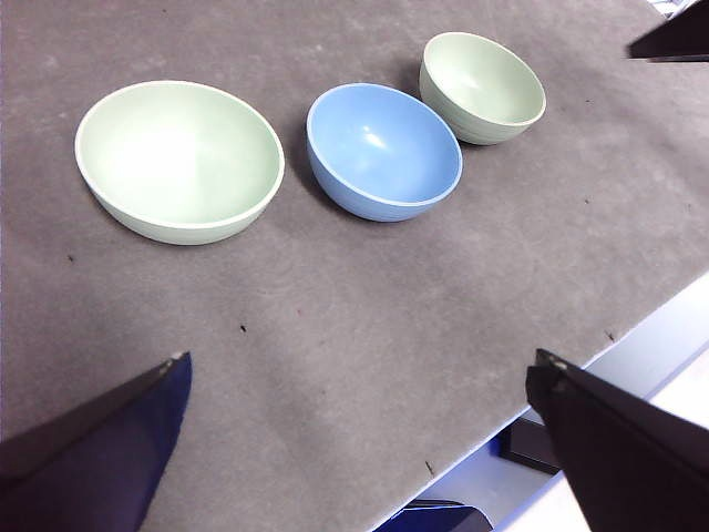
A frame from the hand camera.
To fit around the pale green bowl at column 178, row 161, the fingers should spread 13.5 centimetres.
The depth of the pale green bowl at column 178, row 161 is 40.4 centimetres.
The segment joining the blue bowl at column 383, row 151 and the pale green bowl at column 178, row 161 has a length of 18.4 centimetres.
